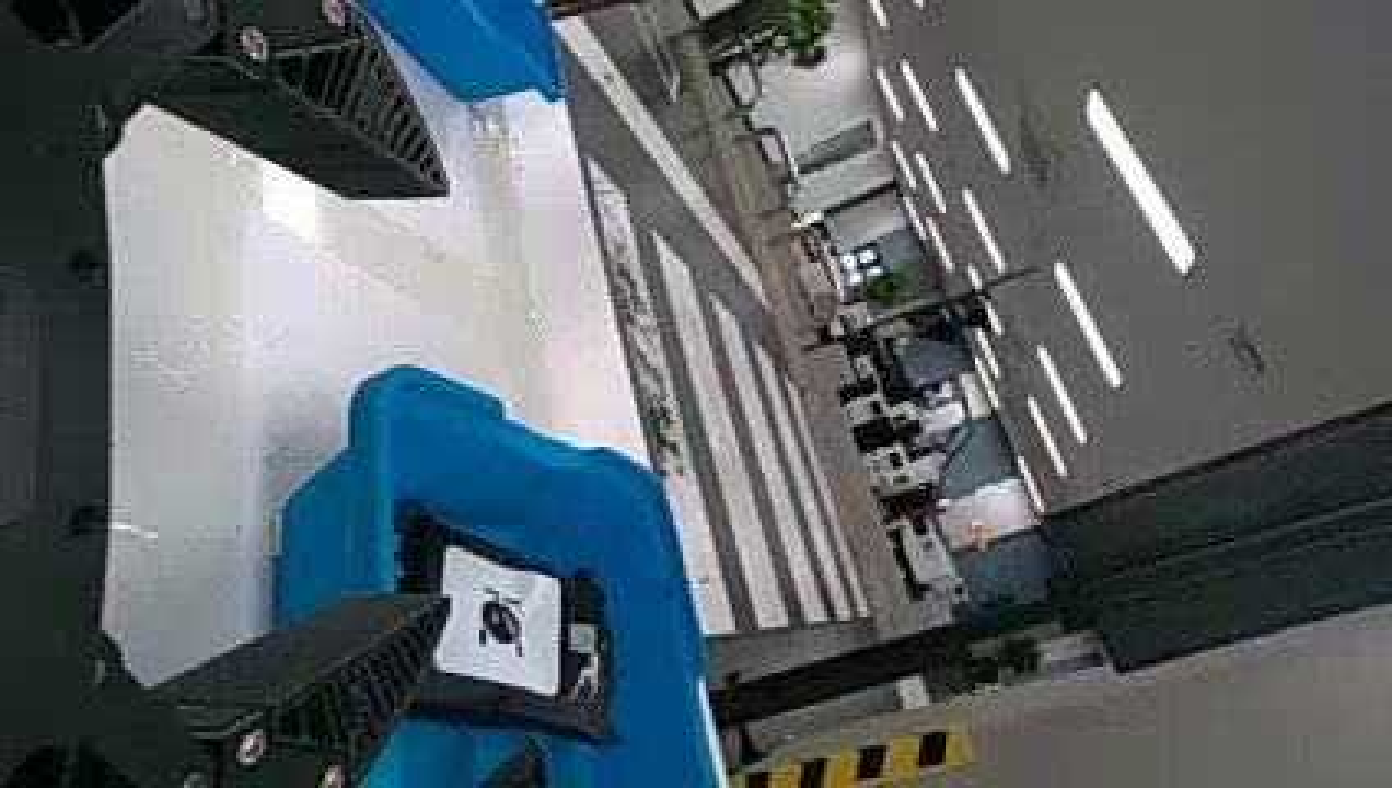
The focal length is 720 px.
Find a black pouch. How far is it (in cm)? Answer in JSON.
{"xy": [523, 655], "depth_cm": 32.5}
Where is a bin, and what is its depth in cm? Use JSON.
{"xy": [559, 500], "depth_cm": 39.0}
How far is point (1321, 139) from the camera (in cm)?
266.9
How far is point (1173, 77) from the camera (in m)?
3.464
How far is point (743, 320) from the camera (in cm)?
560.1
